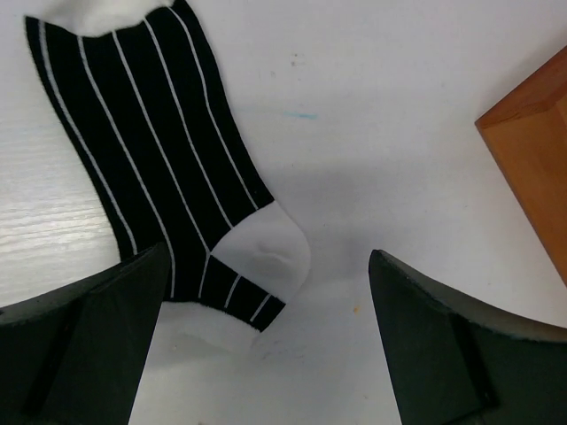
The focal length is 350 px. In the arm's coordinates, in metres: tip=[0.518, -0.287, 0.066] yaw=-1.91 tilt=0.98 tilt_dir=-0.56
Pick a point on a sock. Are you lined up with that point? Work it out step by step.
Sock: at (136, 92)
Spot straight below the gripper: (249, 251)
Error right in the image: about -0.059 m
Error up in the image: about 0.078 m
Image right, in the arm's axes = (cos(yaw), sin(yaw)) = (cos(-1.91), sin(-1.91)) = (-0.333, -0.943)
Image up, in the arm's axes = (-sin(yaw), cos(yaw)) = (0.943, -0.333)
Move = error right * image right + error up * image up = -0.059 * (-0.333, -0.943) + 0.078 * (0.943, -0.333) = (0.093, 0.030) m
New position = tip + move = (0.518, -0.287) + (0.093, 0.030) = (0.611, -0.257) m
Length of the move = sqrt(0.093^2 + 0.030^2) = 0.098 m
Lined up (within 0.02 m)? 0.098 >= 0.02, so no
